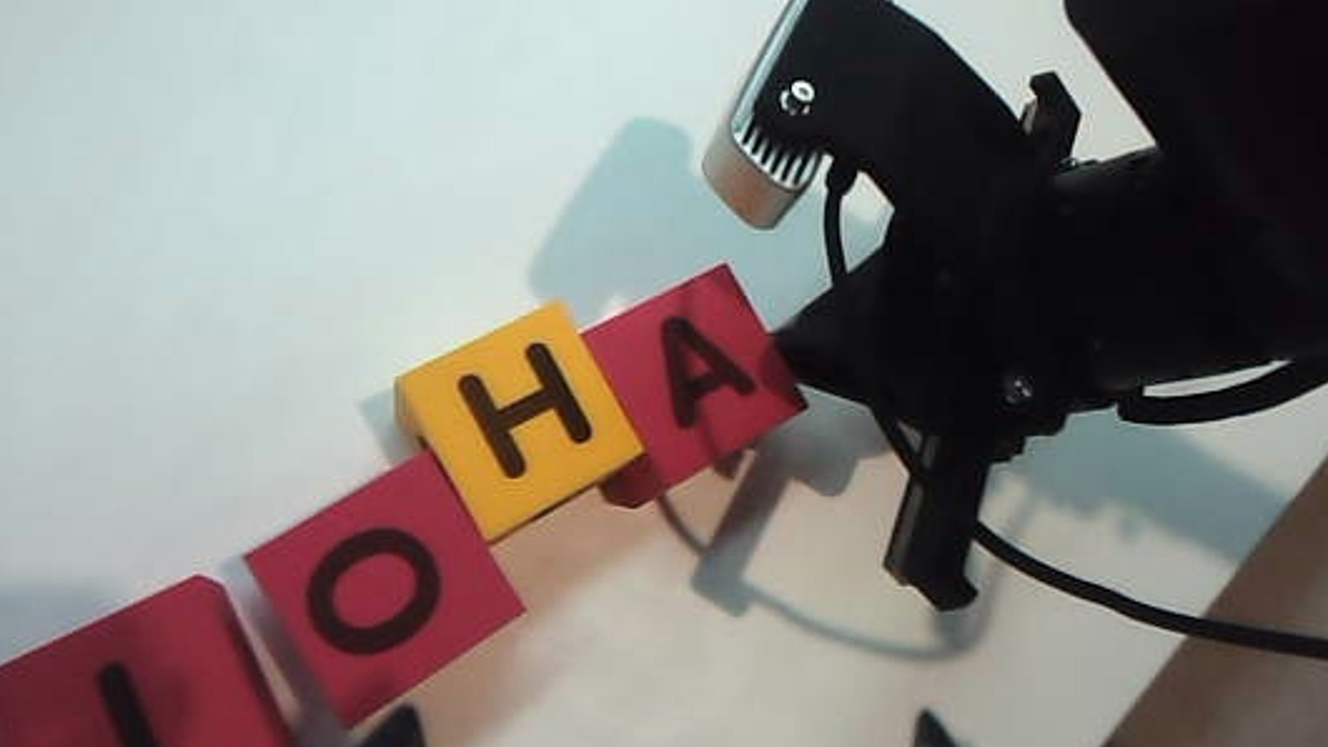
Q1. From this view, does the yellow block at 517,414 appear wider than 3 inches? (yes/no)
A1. No.

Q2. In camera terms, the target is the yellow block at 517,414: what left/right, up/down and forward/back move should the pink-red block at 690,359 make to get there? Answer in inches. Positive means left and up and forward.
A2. 1.8, -0.6, -0.8

